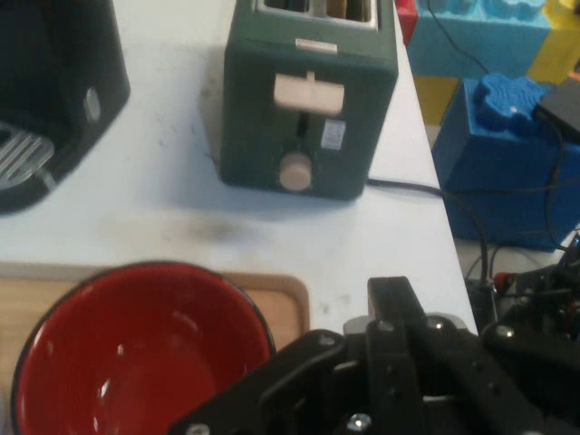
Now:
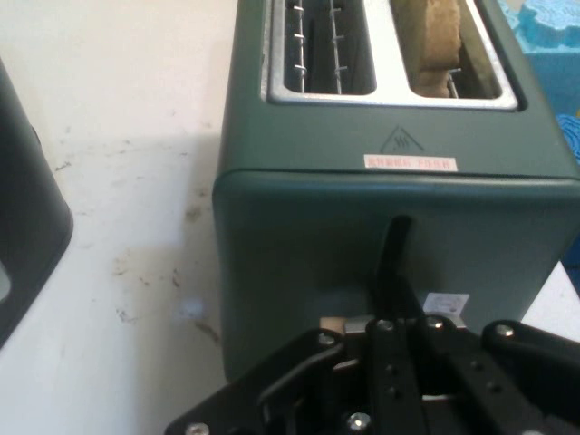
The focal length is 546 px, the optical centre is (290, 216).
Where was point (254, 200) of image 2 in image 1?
[243, 54]
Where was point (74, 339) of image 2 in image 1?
[132, 151]
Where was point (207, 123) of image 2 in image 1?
[218, 36]
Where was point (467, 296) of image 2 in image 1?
[344, 126]
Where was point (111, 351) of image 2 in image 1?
[154, 160]
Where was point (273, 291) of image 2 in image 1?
[249, 111]
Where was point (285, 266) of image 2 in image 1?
[255, 95]
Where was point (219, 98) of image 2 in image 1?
[230, 22]
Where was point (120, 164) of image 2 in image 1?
[160, 57]
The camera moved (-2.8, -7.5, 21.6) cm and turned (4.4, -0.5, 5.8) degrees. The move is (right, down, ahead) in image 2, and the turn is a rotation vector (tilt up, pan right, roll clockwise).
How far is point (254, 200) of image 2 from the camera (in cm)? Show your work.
In image 1: (243, 54)
Lens distortion: small
Without the rotation = (243, 54) rotated by (-4.4, 0.5, -5.8) degrees = (235, 104)
Disparity in y = 104 − 200 = -96 px
Pixels from centre = 104 − 216 = -112 px
Depth = (focal length × move down − pixels from centre × move ahead) ÷ disparity = (546 × (-7.5) − (-112) × 21.6) ÷ (-96) = (-4095 − (-2419.2)) ÷ (-96) = -1675.8 ÷ (-96) = 17.5 cm
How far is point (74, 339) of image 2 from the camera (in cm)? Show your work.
In image 1: (132, 151)
Lens distortion: small
Without the rotation = (132, 151) rotated by (-4.4, 0.5, -5.8) degrees = (134, 209)
Disparity in y = 209 − 339 = -130 px
Pixels from centre = 209 − 216 = -7 px
Depth = (focal length × move down − pixels from centre × move ahead) ÷ disparity = (546 × (-7.5) − (-7) × 21.6) ÷ (-130) = (-4095 − (-151.2)) ÷ (-130) = -3943.8 ÷ (-130) = 30.3 cm
